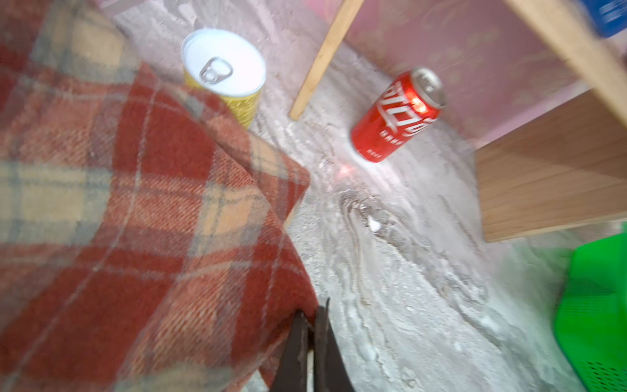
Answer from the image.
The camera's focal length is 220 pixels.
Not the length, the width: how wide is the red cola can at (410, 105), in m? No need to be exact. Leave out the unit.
0.06
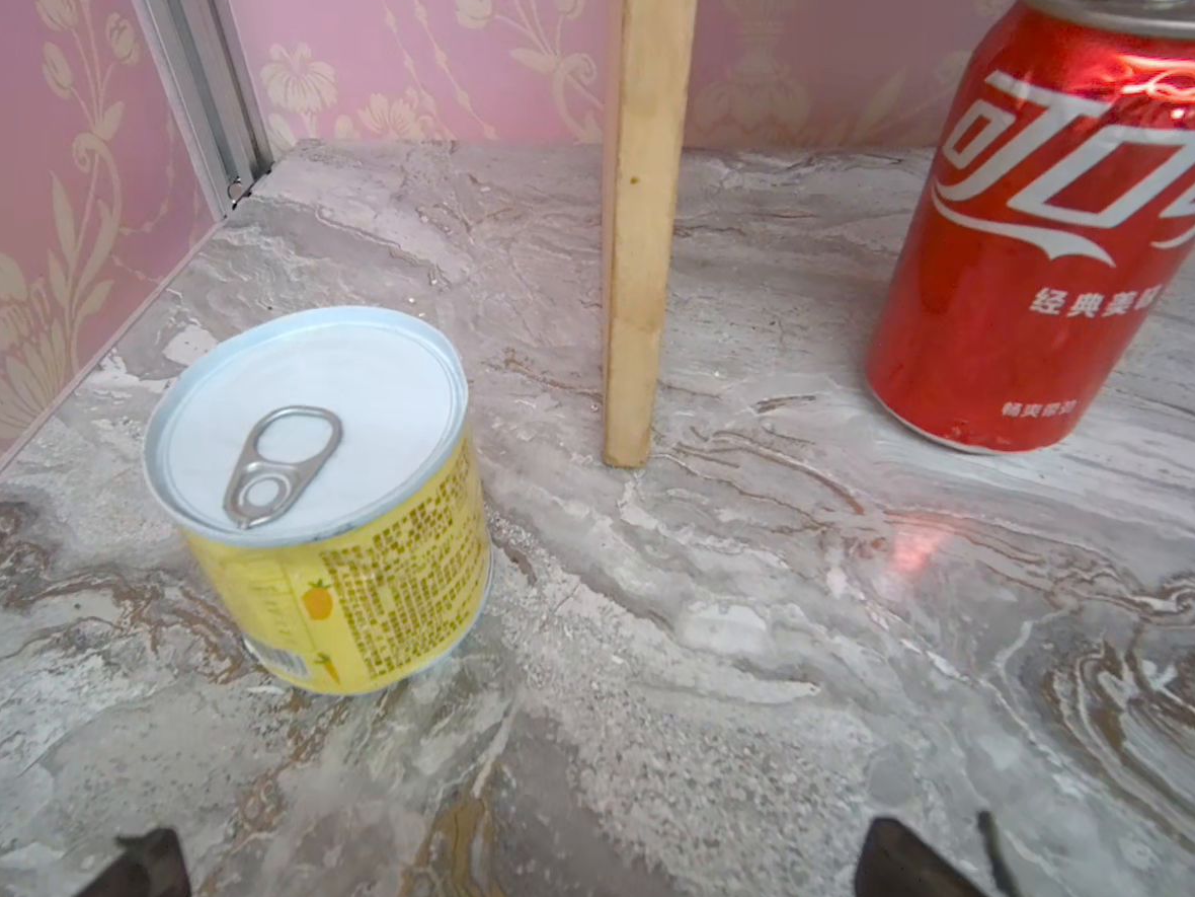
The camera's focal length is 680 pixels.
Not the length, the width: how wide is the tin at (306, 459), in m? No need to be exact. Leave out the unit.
0.07
